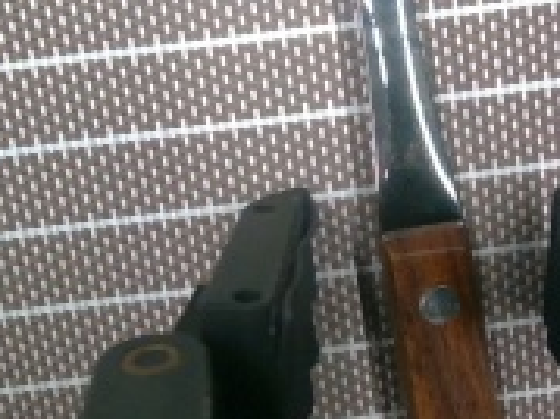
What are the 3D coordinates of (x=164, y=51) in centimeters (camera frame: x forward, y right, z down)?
(10.7, -1.7, -2.4)

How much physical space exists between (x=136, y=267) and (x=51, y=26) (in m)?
0.04

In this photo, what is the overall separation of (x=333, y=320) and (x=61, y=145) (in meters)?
0.05

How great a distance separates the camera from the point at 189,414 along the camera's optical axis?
6.0 cm

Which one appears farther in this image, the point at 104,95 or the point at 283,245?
the point at 104,95

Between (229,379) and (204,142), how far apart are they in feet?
0.16

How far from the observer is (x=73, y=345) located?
4.66 inches

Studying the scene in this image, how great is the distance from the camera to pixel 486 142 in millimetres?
106

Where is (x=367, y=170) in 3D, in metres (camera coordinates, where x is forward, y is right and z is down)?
(0.109, 0.014, -0.006)

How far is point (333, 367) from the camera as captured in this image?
11.7 centimetres

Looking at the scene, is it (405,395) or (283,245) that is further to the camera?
(405,395)

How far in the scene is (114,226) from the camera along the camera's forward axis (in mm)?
114

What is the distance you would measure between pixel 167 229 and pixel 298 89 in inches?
1.23

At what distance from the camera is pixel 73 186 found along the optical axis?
0.11m

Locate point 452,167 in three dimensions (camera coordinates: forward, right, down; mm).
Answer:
(106, 28, -7)

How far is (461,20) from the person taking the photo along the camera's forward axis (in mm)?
102

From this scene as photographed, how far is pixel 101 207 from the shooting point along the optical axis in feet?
0.37

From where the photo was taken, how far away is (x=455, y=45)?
4.06 inches

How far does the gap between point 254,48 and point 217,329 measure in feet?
0.17

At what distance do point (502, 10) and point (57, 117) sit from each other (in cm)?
7.1

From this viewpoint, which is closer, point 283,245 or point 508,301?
point 283,245
